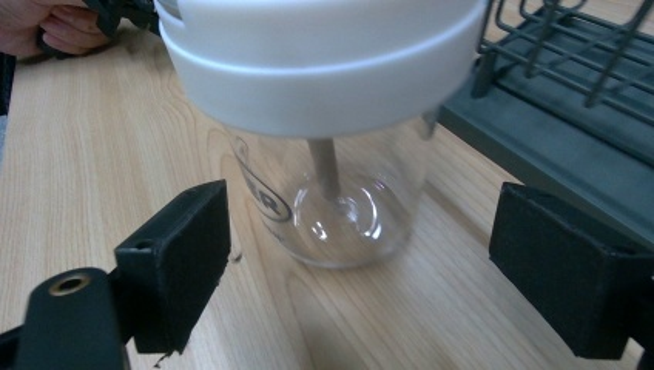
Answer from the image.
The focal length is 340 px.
What is the distance between the camera and the jar at (324, 191)? Reply in plain English.
It's 11.1 cm away.
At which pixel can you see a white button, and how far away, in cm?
I don't see a white button.
